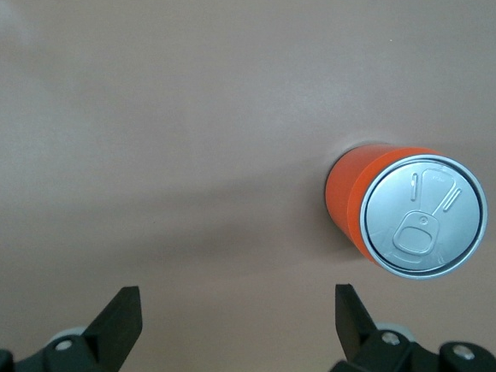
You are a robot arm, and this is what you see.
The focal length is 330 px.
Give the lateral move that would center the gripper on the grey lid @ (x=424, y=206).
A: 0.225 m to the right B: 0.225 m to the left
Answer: A
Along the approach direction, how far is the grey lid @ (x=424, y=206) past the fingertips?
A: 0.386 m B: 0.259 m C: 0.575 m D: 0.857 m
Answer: B
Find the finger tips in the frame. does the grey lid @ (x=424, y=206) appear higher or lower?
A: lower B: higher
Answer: B
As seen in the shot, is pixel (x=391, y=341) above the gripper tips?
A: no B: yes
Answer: A
